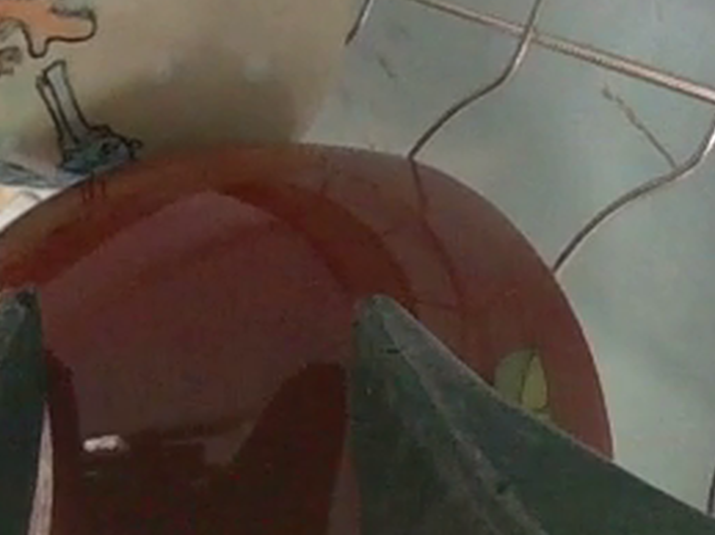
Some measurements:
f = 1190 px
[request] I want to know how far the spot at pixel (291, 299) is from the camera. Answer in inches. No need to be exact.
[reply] 6 in.
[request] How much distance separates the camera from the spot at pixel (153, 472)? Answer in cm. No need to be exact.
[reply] 15 cm.
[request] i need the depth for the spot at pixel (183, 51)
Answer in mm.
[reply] 203 mm.
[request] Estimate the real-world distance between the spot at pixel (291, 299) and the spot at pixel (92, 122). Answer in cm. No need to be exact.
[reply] 6 cm.
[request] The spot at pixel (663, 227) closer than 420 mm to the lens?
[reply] Yes.
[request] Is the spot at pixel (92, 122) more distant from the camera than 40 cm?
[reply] No.
